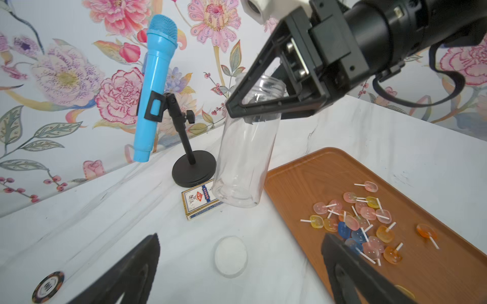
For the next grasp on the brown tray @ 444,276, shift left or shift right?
Right.

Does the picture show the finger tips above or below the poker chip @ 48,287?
Above.

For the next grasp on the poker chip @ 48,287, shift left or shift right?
Left.

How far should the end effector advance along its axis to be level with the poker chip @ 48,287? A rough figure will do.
About 9 centimeters.

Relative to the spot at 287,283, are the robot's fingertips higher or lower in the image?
Higher.

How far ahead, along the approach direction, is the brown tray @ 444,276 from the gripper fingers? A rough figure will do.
About 7 centimeters.

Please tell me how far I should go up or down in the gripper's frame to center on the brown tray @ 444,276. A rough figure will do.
Down by 17 centimeters.

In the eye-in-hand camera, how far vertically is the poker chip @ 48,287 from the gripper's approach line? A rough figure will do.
Down by 23 centimeters.

